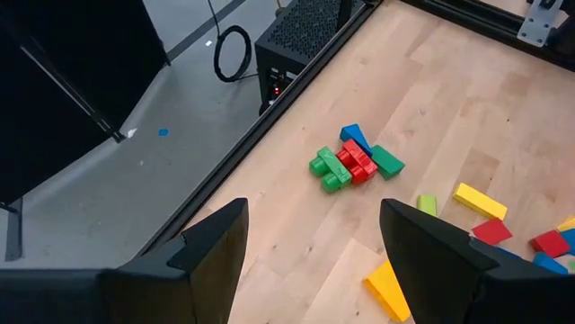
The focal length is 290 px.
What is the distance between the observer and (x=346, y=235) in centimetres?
42.2

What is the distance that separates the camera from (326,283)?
1.294 feet

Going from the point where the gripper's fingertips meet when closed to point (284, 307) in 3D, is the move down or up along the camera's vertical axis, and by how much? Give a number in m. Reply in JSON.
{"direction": "down", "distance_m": 0.167}

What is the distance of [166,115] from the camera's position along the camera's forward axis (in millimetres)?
1501

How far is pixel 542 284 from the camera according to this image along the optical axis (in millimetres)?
46

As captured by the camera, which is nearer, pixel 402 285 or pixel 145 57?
pixel 402 285

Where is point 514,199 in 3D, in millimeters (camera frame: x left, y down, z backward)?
(-350, 53, -449)

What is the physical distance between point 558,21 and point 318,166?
24.89 inches

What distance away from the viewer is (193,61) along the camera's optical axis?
1666 millimetres

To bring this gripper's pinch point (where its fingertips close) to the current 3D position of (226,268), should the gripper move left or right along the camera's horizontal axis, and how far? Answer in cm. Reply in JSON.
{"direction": "left", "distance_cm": 2.8}

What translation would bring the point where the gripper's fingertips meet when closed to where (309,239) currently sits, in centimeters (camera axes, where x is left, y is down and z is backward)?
(-1.8, 8.8, -31.0)

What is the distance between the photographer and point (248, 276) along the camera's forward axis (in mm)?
397

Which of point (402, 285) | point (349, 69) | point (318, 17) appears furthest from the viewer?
point (318, 17)

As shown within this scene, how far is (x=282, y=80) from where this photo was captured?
41.21 inches

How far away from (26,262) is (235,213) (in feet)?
5.17

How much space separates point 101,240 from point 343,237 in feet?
3.97

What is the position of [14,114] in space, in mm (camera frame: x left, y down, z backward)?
(994, -182, -1043)

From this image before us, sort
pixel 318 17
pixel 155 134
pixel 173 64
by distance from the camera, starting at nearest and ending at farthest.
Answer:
pixel 318 17
pixel 155 134
pixel 173 64

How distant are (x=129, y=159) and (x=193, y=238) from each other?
1.51m

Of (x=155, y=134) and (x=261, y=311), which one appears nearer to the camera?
(x=261, y=311)

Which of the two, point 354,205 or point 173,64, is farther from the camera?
point 173,64

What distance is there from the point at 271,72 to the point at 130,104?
85.2cm

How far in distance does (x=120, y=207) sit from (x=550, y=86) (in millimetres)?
1490

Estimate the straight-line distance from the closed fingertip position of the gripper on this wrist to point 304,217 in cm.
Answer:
33.0

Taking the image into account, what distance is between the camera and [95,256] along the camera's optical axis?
1.20 m

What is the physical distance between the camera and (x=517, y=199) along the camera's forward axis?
0.45 meters

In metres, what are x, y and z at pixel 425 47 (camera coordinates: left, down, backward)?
(-0.278, -0.241, -0.593)
